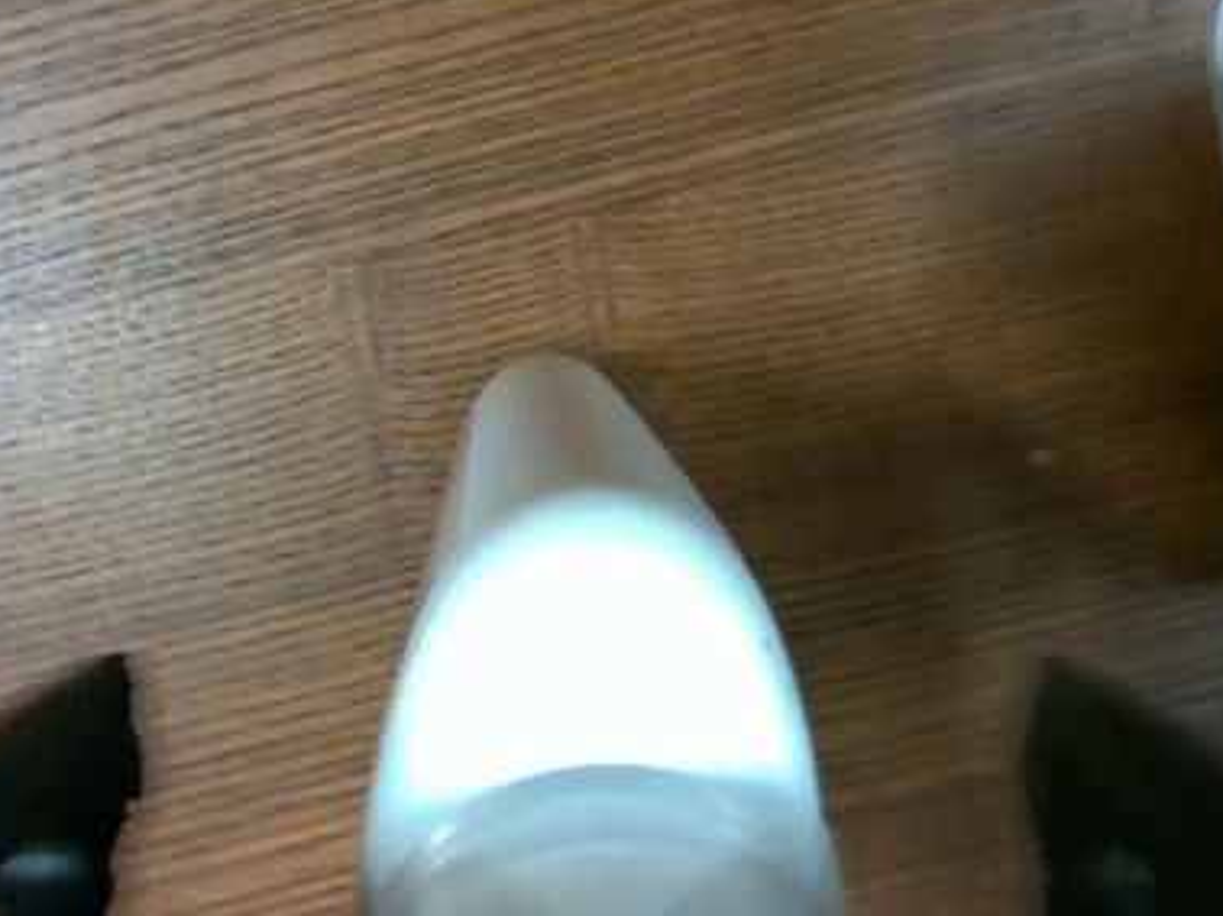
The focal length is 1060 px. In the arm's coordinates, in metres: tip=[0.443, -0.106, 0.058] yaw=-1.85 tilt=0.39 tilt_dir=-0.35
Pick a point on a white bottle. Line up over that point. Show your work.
White bottle: at (596, 755)
Going straight down, the gripper lands at: (578, 707)
Error right in the picture ≈ 0.001 m
Error up in the picture ≈ 0.003 m
Picture right, in the arm's axes = (cos(yaw), sin(yaw)) = (cos(-1.85), sin(-1.85)) = (-0.276, -0.961)
Picture up, in the arm's axes = (-sin(yaw), cos(yaw)) = (0.961, -0.276)
Move = error right · picture right + error up · picture up = 0.001 · (-0.276, -0.961) + 0.003 · (0.961, -0.276) = (0.003, -0.002) m
New position = tip + move = (0.443, -0.106) + (0.003, -0.002) = (0.446, -0.108) m
Length of the move = √(0.003² + (-0.002)²) = 0.004 m
Lined up to begin with (within 0.02 m)? 0.004 < 0.02, so yes
